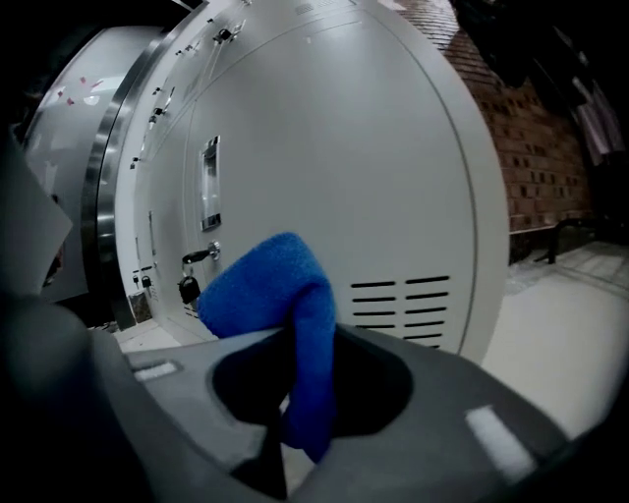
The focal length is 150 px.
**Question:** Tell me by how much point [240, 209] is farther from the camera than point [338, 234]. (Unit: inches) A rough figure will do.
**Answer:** 1 inch.

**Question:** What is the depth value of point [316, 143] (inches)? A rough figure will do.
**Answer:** It's roughly 4 inches from the lens.

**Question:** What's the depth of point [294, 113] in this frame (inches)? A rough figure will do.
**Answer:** Somewhere near 4 inches.

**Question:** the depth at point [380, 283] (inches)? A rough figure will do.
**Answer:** 4 inches from the camera.

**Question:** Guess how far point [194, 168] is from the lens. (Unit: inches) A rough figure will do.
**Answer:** Maybe 6 inches.

